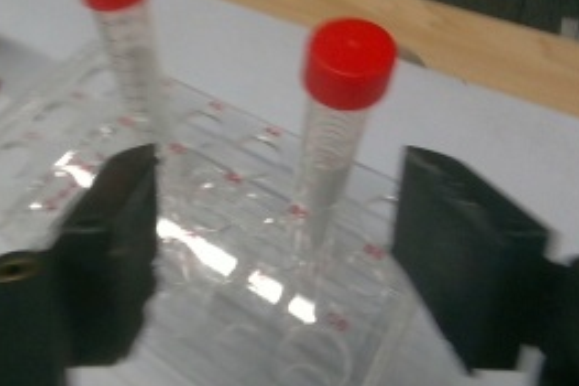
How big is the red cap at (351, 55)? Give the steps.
Real size ≈ 2.1 cm
Edge pixels: (338, 109), (360, 21)
Apparent size = √((360 - 338)² + (109 - 21)²) = 91 px
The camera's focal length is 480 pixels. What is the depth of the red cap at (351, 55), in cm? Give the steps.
Distance = focal length × real size / apparent size = 480 × 2.1 / 91 = 11.1 cm
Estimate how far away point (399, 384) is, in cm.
17.9
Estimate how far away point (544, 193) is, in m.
0.229
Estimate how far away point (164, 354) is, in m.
0.192
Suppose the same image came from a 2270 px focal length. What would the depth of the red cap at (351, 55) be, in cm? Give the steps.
Distance = focal length × real size / apparent size = 2270 × 2.1 / 91 = 52.4 cm
